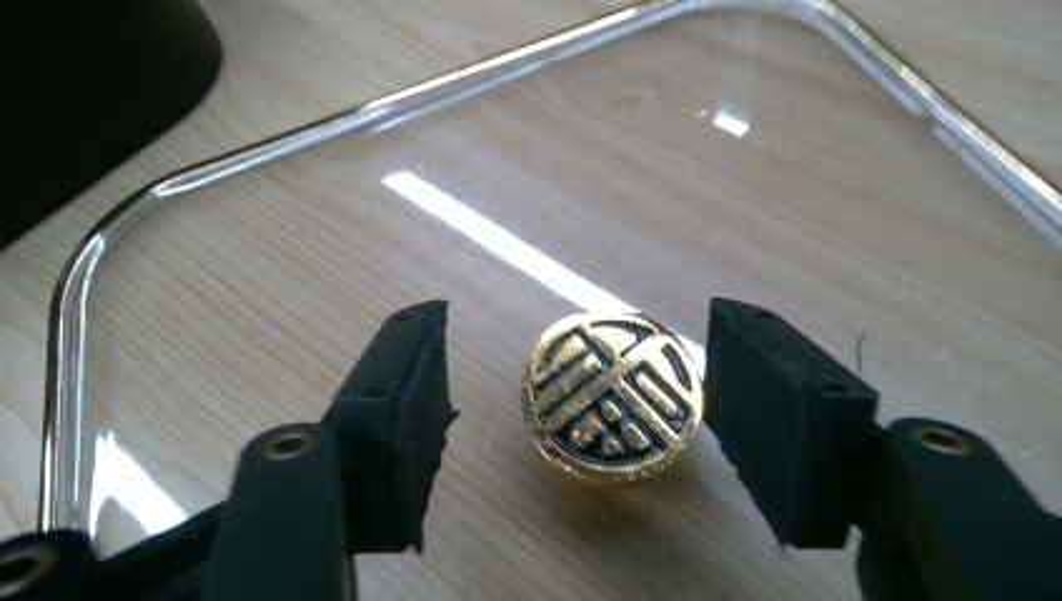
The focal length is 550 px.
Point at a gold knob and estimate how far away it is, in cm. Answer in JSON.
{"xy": [614, 396], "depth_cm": 8.7}
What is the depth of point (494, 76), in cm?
18.4
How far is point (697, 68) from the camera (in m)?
0.176
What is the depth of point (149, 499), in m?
0.127
